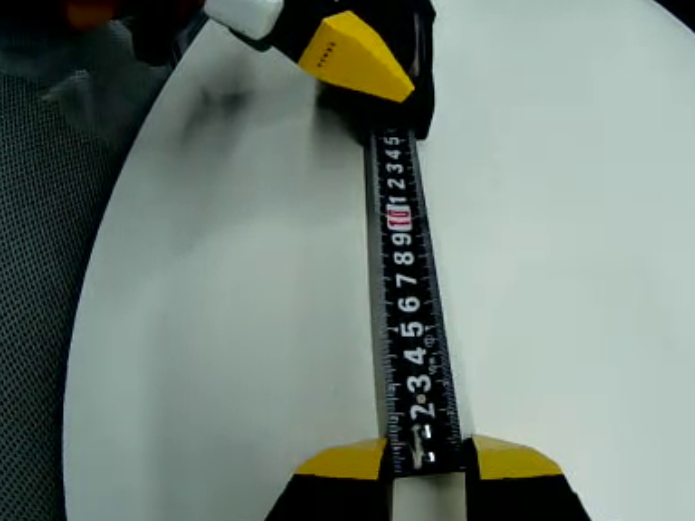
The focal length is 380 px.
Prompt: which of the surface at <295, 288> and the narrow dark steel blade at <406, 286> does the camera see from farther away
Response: the surface at <295, 288>

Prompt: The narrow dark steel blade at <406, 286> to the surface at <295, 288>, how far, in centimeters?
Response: 5.0 cm

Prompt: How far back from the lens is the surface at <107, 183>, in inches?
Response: 9.7 in

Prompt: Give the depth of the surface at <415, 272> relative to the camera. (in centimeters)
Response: 14.3 cm

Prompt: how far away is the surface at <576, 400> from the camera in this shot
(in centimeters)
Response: 11.9 cm

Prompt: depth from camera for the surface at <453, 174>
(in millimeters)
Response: 181 mm

